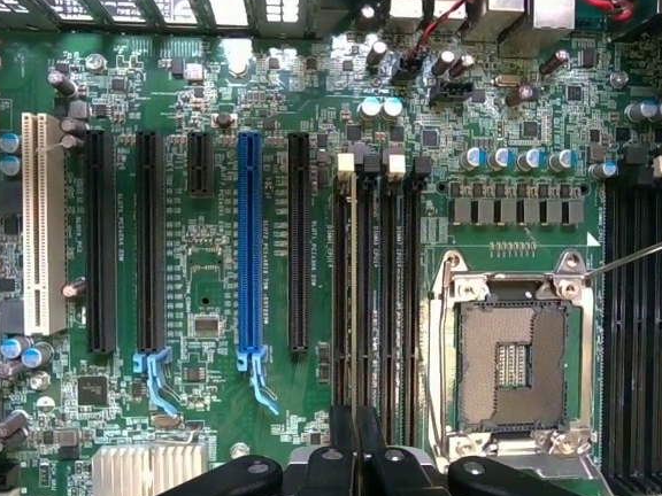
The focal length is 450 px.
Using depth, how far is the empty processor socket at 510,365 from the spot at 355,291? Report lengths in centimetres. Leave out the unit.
8
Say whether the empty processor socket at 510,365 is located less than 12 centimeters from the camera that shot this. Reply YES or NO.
NO.
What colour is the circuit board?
The circuit board is green.
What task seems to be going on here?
A gripper seems to be working on a computer's insides, perhaps fitting or removing a part.
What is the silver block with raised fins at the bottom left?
A heat sink
